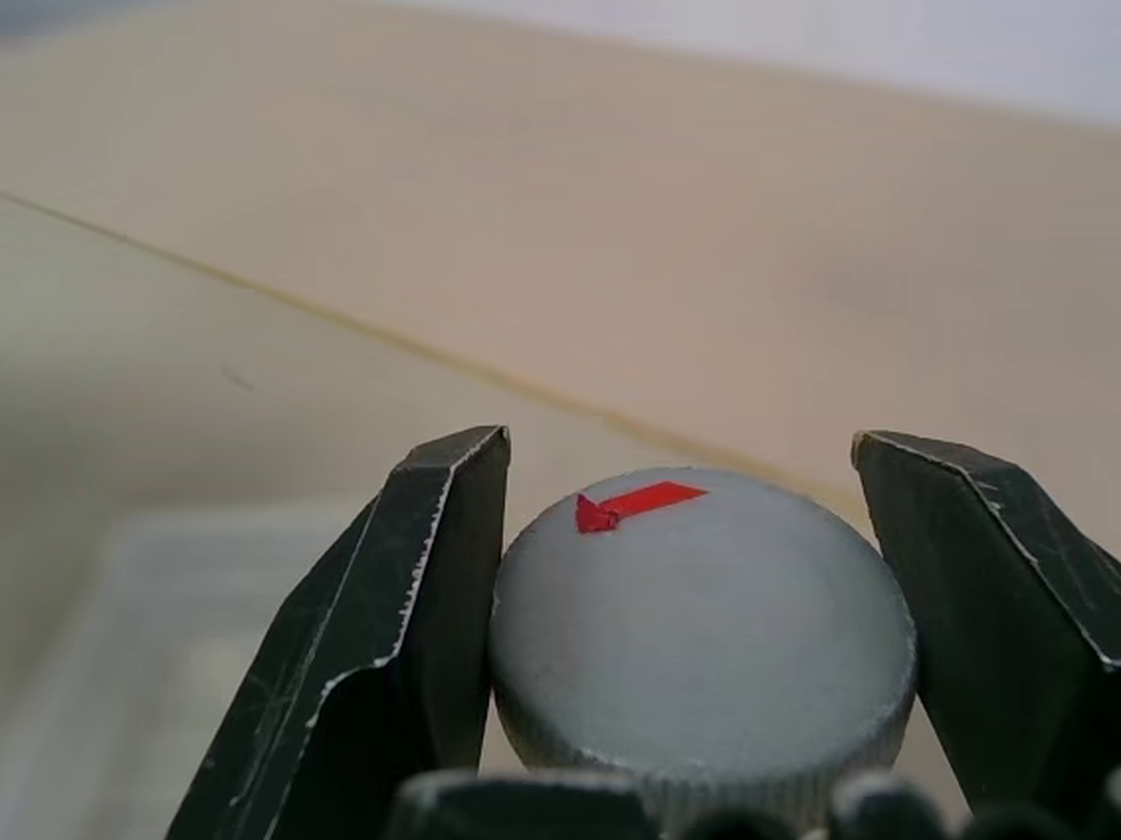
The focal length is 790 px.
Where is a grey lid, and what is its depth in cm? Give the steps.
Pixel: (715, 646)
Opposite edges: (490, 649), (914, 649)
Size in the image = 914 − 490 = 424 px
True size ≈ 4.2 cm
Depth = focal length × true size ÷ size in the image = 790 × 4.2 ÷ 424 = 7.8 cm
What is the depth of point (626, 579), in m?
0.082
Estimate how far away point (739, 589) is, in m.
0.081
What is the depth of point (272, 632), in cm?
6.3
